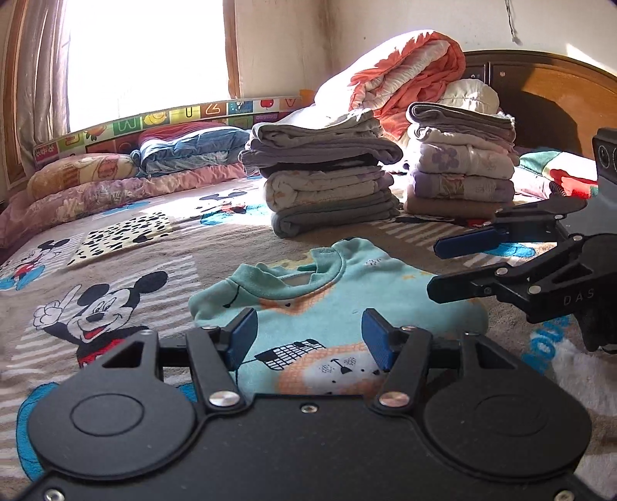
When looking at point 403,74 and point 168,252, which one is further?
point 403,74

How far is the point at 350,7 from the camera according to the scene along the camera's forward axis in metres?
1.447

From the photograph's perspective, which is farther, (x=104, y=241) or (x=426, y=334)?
(x=104, y=241)

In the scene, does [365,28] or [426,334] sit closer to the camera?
[426,334]

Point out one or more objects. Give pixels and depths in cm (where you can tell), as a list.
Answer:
- headboard (548, 100)
- bed (127, 247): 51.1 cm

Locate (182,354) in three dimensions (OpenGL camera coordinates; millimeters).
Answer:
(-43, -36, -86)

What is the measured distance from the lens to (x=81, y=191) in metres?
0.907

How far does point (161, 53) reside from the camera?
48.59 inches

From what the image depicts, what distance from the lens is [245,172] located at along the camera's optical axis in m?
1.215

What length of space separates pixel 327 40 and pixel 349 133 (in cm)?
183.1

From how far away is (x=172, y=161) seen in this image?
3.532 feet

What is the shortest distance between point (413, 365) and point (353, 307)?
12.6cm

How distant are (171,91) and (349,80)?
1.107 meters

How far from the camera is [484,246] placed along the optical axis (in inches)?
7.34

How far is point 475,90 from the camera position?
758 millimetres

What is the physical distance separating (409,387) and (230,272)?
34.1 centimetres

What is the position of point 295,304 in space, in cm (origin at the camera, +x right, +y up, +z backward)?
(-1.1, -4.3, -21.7)

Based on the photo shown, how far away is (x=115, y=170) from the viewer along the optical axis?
3.325ft
